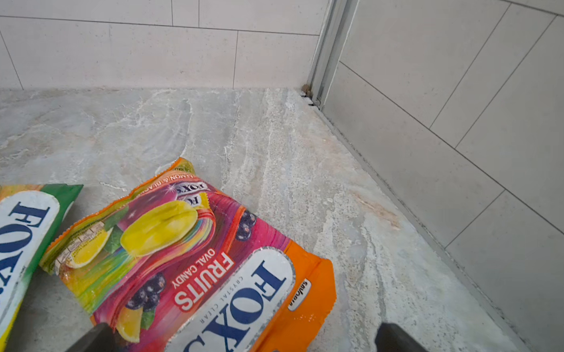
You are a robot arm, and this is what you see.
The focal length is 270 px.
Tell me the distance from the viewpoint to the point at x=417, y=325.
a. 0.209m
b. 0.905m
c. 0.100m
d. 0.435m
a
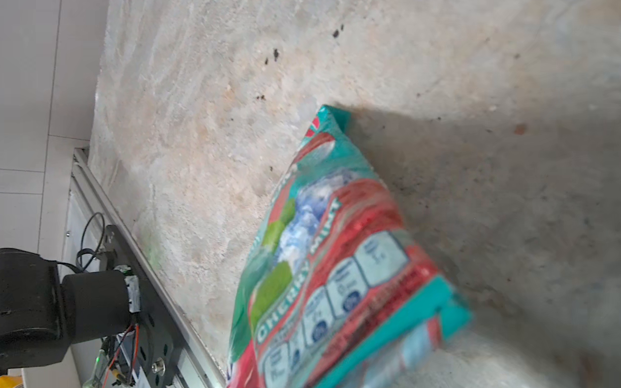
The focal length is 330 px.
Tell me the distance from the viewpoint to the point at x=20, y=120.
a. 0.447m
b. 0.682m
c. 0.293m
a
